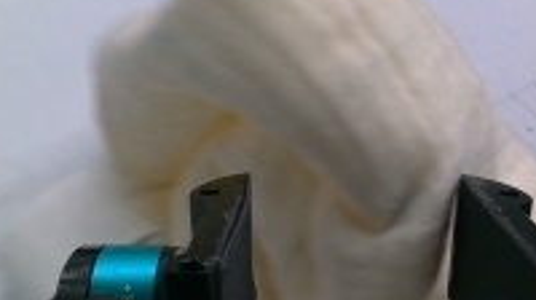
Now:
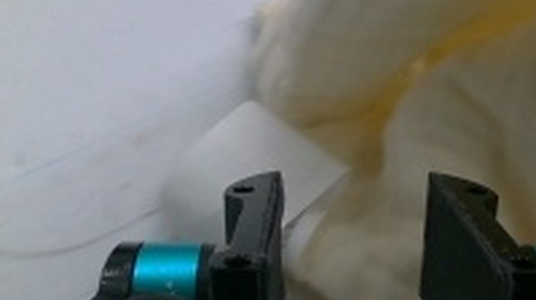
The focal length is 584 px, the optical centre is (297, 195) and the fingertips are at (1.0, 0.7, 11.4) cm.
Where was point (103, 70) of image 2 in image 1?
out of view
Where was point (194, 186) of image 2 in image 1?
[22, 244]
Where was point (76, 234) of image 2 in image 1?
out of view
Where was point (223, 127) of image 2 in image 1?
[50, 194]
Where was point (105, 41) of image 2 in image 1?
out of view
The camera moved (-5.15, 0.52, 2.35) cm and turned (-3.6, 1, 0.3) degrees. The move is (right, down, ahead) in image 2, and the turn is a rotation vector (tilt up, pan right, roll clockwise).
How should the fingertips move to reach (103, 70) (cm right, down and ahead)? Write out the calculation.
Match in image 1: out of view, so can't triangulate
Depth ≈ 15.8 cm
Right of the camera = (x − centre x) × depth ÷ focal length = (103 − 297) × 15.8 ÷ 584 = -5.2 cm
Down from the camera = (y − centre y) × depth ÷ focal length = (70 − 195) × 15.8 ÷ 584 = -3.4 cm
Offset = (right, down, depth) − fingertips = (-5.2, -3.4, 15.8) − (1.0, 0.7, 11.4) = (-6.2, -4.1, 4.4) cm
Would closing now pinch that exact spot? no
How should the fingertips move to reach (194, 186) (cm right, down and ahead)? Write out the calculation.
Match in image 1: (22, 244)
Lens distortion: small
Corrected for the turn = (22, 244) rotated by (3.6, -1, -0.3) degrees = (11, 209)
Disparity in x = 11 − 194 = -183 px
Pixels from centre = 11 − 297 = -286 px
Depth = (focal length × move right − pixels from centre × move ahead) ÷ disparity = (584 × (-5.15) − (-286) × 2.35) ÷ (-183) = (-3007.6 − (-672.1)) ÷ (-183) = -2335.5 ÷ (-183) = 12.8 cm
Right of the camera = (x − centre x) × depth ÷ focal length = (194 − 297) × 12.8 ÷ 584 = -2.3 cm
Down from the camera = (y − centre y) × depth ÷ focal length = (186 − 195) × 12.8 ÷ 584 = -0.2 cm
Offset = (right, down, depth) − fingertips = (-2.3, -0.2, 12.8) − (1.0, 0.7, 11.4) = (-3.3, -0.9, 1.4) cm
Would closing now pinch that exact spot? no
